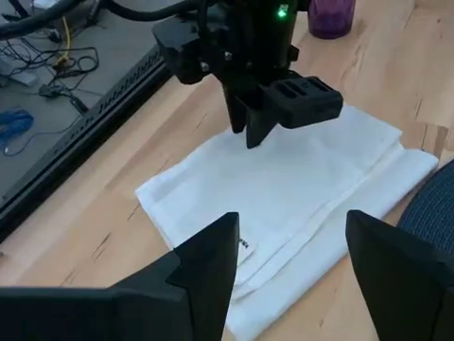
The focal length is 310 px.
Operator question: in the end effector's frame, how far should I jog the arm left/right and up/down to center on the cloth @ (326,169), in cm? right by 5.0; down by 4.5
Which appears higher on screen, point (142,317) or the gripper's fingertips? The gripper's fingertips.
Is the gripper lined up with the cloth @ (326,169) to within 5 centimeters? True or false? False.
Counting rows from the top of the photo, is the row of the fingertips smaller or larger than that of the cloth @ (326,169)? Larger.
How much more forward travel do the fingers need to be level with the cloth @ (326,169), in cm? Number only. 19.3
